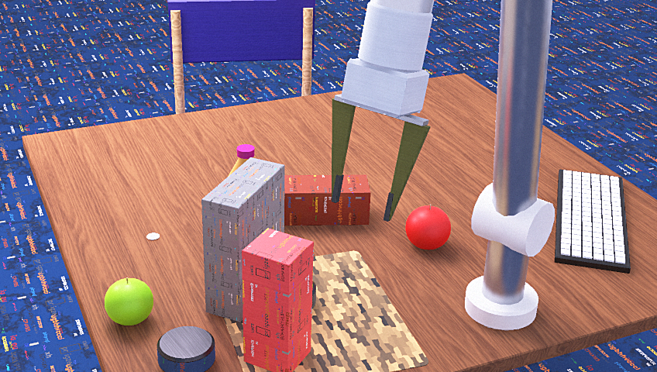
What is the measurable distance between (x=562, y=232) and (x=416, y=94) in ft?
2.590

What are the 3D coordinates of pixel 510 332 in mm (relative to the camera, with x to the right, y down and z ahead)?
(289, 232, 1475)

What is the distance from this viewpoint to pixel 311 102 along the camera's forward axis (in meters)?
2.270

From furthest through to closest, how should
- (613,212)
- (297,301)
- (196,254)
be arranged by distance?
1. (613,212)
2. (196,254)
3. (297,301)

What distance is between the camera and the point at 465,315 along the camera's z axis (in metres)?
1.512

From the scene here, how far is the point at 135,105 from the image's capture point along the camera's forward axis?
13.356 feet

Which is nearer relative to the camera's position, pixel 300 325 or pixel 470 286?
pixel 300 325

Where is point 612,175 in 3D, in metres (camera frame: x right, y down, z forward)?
(0.603, -0.022, 1.971)

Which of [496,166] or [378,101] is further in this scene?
[496,166]

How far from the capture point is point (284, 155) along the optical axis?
6.591ft

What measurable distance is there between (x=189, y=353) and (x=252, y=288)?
0.140 m

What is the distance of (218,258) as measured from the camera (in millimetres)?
1433

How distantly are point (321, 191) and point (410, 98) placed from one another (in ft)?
2.343

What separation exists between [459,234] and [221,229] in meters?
0.525

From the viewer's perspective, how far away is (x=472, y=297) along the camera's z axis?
1.494m

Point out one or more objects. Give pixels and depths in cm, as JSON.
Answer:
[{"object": "keyboard", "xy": [591, 222], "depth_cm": 176.5}]

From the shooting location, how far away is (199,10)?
263.9 cm

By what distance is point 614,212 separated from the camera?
1.793m
